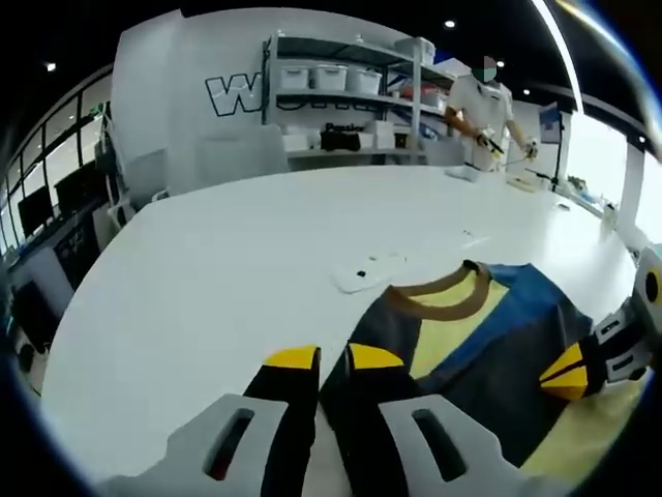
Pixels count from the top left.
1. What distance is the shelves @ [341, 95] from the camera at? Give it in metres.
1.594
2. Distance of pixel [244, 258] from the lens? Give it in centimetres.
26.7
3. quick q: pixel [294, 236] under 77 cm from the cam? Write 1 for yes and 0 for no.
1
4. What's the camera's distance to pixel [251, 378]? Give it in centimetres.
13.2
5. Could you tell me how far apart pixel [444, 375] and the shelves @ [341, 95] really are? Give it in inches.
80.6
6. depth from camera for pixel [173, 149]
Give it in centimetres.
153.0
